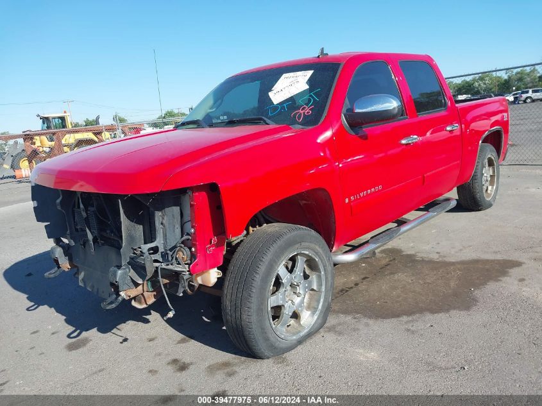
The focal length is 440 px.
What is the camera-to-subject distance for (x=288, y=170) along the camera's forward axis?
9.46 ft

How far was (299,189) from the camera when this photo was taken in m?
2.97

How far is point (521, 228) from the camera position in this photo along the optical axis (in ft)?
17.0

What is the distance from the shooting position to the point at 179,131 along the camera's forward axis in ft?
12.5

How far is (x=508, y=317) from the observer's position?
323 cm

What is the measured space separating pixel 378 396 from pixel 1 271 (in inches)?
189

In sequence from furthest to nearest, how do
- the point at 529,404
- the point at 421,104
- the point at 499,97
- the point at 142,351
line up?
1. the point at 499,97
2. the point at 421,104
3. the point at 142,351
4. the point at 529,404

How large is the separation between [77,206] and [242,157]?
1409 mm

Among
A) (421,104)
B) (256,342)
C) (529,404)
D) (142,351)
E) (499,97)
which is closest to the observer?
(529,404)

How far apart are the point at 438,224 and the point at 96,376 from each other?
4358 mm

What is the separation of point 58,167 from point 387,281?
2.88 metres

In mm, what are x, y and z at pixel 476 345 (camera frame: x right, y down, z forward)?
(1338, 928, 2895)

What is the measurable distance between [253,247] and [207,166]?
1.97 feet

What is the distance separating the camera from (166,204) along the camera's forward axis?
8.77 feet

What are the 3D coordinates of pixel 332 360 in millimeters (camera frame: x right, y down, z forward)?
(399, 1017, 2875)

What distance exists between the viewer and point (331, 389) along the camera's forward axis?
2.58 metres

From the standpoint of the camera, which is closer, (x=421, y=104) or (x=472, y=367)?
(x=472, y=367)

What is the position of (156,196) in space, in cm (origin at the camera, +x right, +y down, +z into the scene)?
(-69, -4, 268)

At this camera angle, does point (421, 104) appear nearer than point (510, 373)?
No

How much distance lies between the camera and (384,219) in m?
3.97

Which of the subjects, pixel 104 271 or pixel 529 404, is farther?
pixel 104 271

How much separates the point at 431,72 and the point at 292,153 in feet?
8.68

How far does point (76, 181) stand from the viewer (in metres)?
2.82
